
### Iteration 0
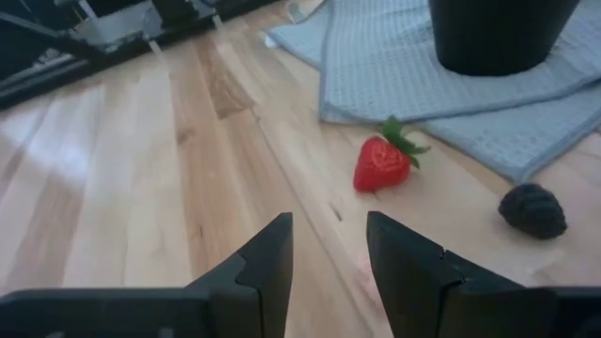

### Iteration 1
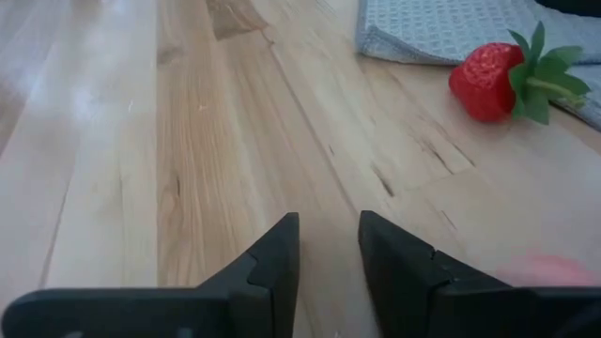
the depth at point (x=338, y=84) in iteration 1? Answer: ~16.7 centimeters.
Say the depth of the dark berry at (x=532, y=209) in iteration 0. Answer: ~13.8 centimeters.

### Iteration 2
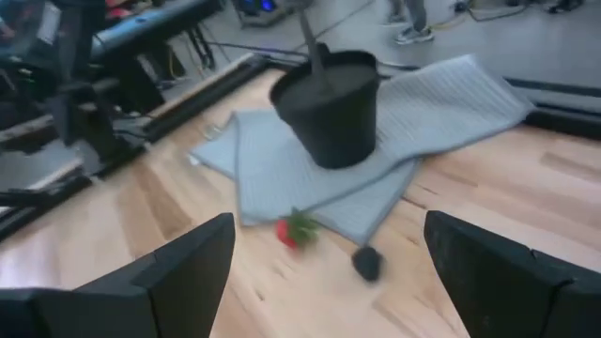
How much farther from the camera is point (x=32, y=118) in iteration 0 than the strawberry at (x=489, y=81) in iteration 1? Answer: 29.3 centimeters.
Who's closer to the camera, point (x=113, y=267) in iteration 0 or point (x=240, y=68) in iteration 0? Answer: Point (x=113, y=267) in iteration 0.
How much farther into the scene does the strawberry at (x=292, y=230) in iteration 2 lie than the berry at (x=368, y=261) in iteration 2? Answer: ~4.0 centimeters.
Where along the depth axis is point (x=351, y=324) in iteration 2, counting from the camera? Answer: ~22.8 centimeters.
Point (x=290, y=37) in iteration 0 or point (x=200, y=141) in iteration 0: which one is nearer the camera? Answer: Point (x=200, y=141) in iteration 0.
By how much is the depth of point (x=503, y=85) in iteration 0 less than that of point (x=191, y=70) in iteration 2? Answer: 338.9 centimeters.
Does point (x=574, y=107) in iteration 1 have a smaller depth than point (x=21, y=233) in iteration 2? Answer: Yes.
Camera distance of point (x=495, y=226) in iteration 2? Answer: ~24.6 centimeters.
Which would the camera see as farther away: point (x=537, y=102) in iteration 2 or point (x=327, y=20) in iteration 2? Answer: Point (x=327, y=20) in iteration 2.
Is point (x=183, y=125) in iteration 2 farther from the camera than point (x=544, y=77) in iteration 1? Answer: Yes.
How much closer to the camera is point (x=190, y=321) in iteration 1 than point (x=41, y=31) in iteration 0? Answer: 39.5 centimeters.
